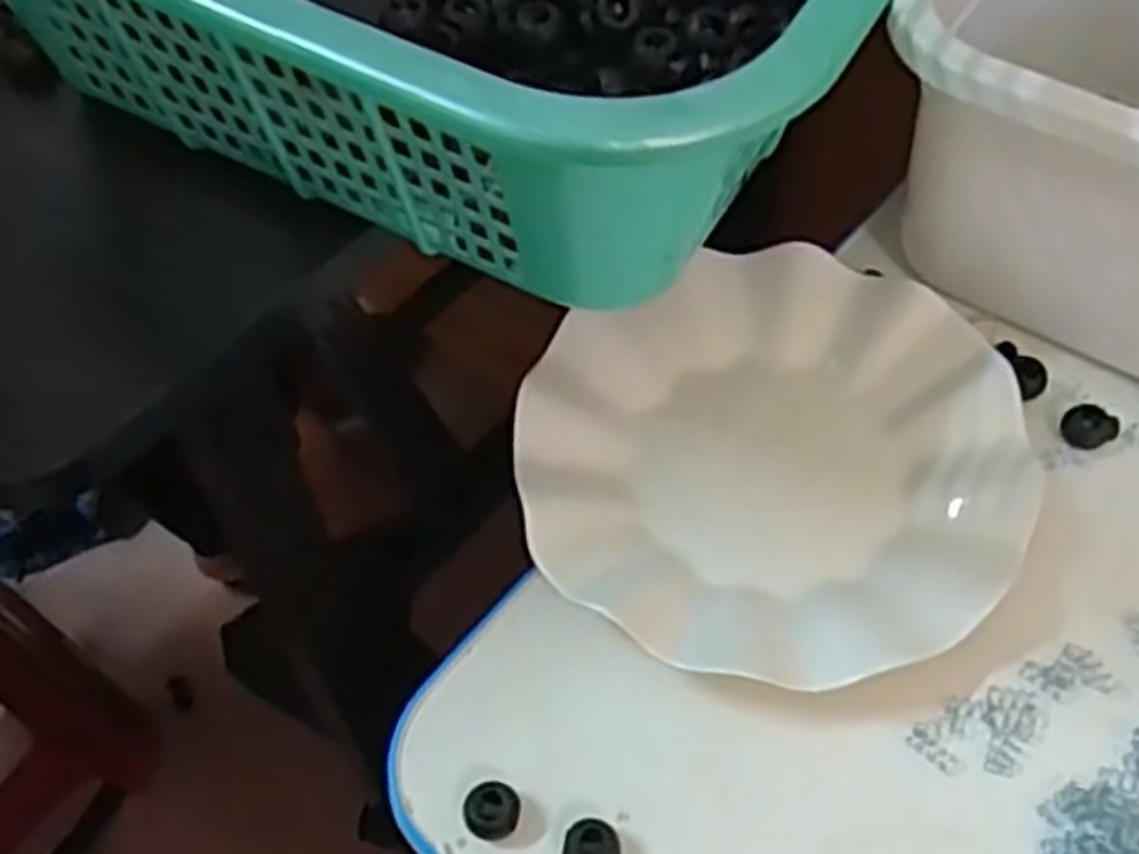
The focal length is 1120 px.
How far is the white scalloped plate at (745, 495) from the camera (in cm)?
41.5
